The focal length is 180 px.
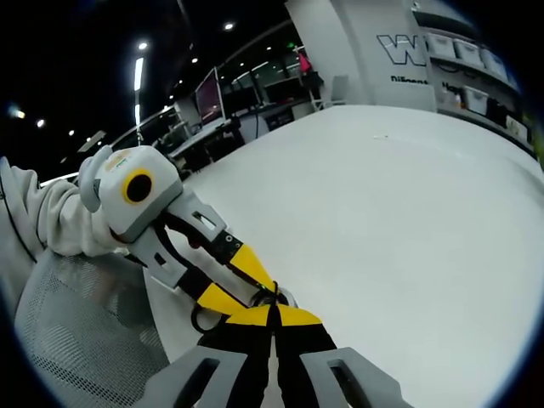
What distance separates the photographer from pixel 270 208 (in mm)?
270

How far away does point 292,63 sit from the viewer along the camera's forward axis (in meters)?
2.434

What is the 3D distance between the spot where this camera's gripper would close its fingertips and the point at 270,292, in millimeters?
15

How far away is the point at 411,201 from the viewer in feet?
0.613

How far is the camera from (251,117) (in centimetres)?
186.4

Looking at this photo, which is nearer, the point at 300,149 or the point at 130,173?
the point at 130,173

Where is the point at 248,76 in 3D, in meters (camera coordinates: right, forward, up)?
(-0.583, 3.154, 3.163)

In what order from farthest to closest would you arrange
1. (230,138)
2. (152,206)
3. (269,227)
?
(230,138), (269,227), (152,206)

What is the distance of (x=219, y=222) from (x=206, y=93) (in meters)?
0.755

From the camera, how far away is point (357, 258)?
160 millimetres

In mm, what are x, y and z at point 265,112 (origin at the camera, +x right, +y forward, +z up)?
(-101, 1846, 1194)

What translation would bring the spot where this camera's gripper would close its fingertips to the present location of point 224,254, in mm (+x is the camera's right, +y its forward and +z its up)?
(-44, 12, 30)

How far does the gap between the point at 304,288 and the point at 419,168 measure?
282 millimetres

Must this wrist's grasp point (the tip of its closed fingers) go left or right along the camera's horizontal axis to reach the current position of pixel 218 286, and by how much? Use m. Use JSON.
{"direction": "left", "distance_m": 0.046}

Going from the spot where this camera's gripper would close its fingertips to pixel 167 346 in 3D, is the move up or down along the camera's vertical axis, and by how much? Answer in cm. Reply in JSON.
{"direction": "down", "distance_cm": 8.4}

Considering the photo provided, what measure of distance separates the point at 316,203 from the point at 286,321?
18.6cm

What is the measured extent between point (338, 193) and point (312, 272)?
133 mm

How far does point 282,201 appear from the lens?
0.901 feet

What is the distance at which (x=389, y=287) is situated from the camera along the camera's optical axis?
0.409 feet

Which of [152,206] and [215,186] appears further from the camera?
[215,186]

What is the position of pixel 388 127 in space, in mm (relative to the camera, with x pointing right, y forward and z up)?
(345, 419, 266)

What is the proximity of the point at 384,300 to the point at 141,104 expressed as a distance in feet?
17.724

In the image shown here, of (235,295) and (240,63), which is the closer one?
(235,295)

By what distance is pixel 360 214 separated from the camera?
204mm

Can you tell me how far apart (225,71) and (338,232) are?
4.471 meters

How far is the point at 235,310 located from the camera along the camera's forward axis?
0.119m

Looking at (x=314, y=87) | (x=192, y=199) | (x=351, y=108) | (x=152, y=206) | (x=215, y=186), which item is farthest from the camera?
(x=314, y=87)
